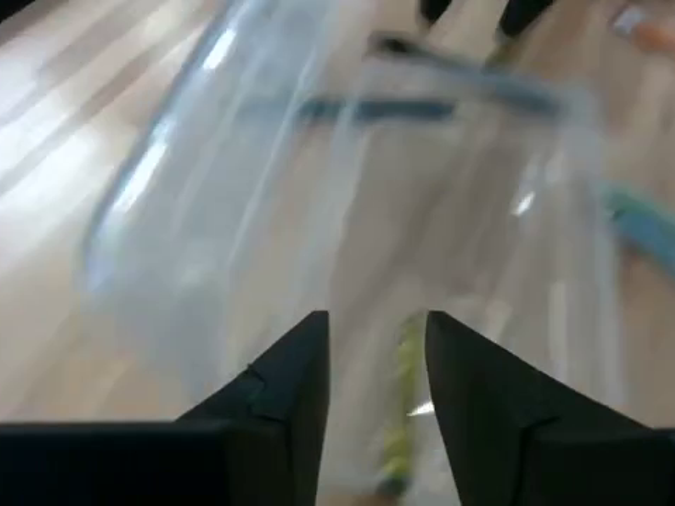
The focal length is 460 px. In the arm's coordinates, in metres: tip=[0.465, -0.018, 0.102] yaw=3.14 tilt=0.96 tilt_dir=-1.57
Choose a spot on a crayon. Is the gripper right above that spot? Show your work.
Crayon: pixel (402, 401)
Going straight down, the gripper lands at: (369, 434)
Gap right in the image ~ 0.015 m
Gap up in the image ~ 0.014 m
Image right, in the arm's axes = (cos(yaw), sin(yaw)) = (cos(3.14), sin(3.14)) = (-1.000, 0.002)
Image up, in the arm's axes = (-sin(yaw), cos(yaw)) = (-0.002, -1.000)
Move = gap right * image right + gap up * image up = 0.015 * (-1.000, 0.002) + 0.014 * (-0.002, -1.000) = (-0.015, -0.014) m
New position = tip + move = (0.465, -0.018) + (-0.015, -0.014) = (0.450, -0.032) m
Distance to move = sqrt((-0.015)**2 + (-0.014)**2) = 0.021 m
Lined up (within 0.02 m)? 0.021 >= 0.02, so no
